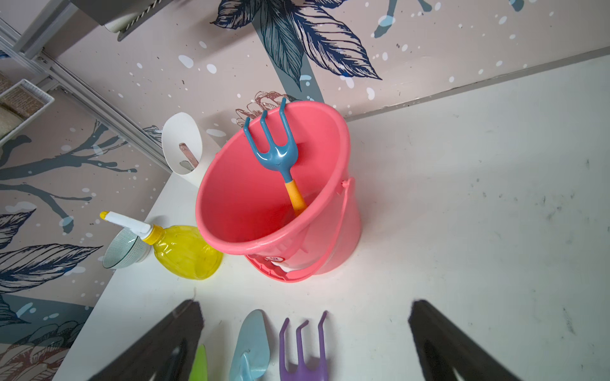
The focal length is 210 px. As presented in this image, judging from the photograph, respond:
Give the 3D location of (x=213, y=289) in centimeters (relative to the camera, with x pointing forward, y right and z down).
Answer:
(42.0, -18.1, 18.5)

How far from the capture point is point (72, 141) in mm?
595

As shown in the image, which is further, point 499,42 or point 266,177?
point 499,42

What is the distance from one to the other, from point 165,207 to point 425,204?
2.318 feet

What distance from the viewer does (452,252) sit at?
287 mm

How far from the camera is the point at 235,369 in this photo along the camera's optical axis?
30.1cm

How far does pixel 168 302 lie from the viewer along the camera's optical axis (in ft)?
1.474

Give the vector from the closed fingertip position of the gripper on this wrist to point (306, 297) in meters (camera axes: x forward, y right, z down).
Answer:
(0.241, 0.001, 0.110)

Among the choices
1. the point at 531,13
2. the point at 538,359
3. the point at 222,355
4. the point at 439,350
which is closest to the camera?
the point at 439,350

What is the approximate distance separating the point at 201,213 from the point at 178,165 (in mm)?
331

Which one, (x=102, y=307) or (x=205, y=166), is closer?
(x=205, y=166)

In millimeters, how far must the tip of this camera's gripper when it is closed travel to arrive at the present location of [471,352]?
58

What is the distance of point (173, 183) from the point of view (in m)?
0.726

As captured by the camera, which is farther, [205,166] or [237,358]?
[205,166]

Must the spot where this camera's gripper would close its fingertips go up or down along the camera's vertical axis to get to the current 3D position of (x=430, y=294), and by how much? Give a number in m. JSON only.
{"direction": "down", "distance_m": 0.076}

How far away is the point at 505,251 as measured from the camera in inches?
10.42

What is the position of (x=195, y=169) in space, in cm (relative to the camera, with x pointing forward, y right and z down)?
(48.7, -25.1, -4.1)

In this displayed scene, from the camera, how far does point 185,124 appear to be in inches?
20.16

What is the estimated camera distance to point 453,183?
33.5 cm

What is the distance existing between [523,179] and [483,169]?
0.153 feet

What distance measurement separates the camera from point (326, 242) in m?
0.255

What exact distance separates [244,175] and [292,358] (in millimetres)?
258

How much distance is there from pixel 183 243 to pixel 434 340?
0.411 m

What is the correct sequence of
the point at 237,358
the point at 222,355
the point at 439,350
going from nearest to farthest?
the point at 439,350, the point at 237,358, the point at 222,355

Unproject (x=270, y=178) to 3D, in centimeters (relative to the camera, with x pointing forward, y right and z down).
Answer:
(37.0, -6.1, -1.6)

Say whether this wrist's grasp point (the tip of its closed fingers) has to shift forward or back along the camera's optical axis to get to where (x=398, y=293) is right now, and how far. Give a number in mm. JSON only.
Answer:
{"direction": "forward", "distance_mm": 194}

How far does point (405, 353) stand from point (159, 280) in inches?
20.47
